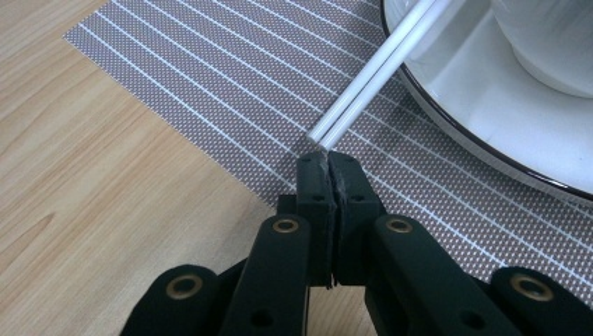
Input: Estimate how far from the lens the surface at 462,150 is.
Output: 5.3 inches.
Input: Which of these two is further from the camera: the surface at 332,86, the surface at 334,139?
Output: The surface at 332,86.
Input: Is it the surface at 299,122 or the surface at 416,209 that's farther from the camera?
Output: The surface at 299,122.
